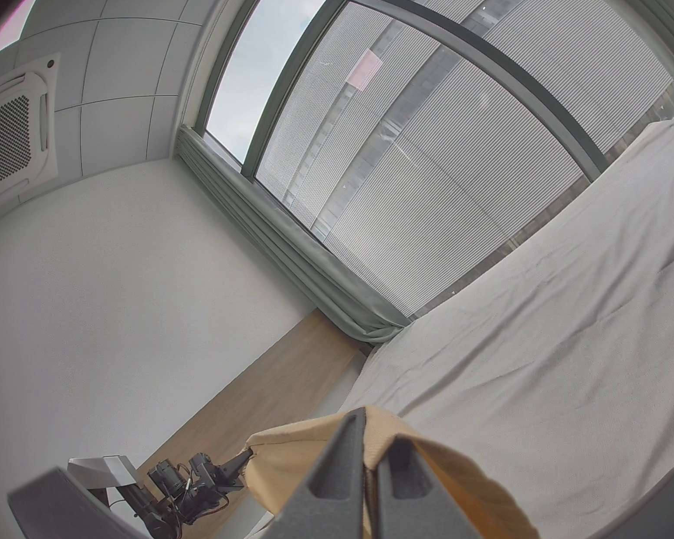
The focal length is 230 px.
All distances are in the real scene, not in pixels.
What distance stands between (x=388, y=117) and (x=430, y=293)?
1.012 metres

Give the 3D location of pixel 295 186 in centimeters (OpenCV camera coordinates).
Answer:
(-29.5, -57.1, 153.7)

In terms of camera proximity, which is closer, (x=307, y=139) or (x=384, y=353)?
(x=384, y=353)

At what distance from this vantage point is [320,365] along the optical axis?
1.225m

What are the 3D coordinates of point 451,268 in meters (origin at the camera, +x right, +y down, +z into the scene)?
(0.623, -0.013, 1.143)

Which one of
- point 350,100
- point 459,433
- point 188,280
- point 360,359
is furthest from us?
point 360,359

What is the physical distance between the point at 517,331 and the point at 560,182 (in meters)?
0.857

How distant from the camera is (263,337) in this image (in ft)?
4.041

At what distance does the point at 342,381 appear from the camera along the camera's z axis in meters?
1.282

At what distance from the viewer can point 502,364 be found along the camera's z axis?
396mm

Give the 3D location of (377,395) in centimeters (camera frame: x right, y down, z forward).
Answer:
(15.3, 50.3, 80.8)

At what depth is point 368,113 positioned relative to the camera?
3.644ft

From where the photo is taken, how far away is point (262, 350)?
117.4cm

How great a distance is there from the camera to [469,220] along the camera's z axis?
39.96 inches

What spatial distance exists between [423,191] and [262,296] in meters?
1.133

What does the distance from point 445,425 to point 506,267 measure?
0.681 metres

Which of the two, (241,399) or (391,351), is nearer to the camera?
(241,399)

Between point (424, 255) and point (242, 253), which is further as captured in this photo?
point (242, 253)

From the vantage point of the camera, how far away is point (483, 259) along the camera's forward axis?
40.39 inches

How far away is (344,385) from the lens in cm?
127.2

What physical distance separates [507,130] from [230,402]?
178.9 centimetres

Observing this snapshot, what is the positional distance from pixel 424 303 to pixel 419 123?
3.333 feet

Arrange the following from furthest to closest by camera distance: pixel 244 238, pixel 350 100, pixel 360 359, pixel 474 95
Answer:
1. pixel 244 238
2. pixel 360 359
3. pixel 350 100
4. pixel 474 95
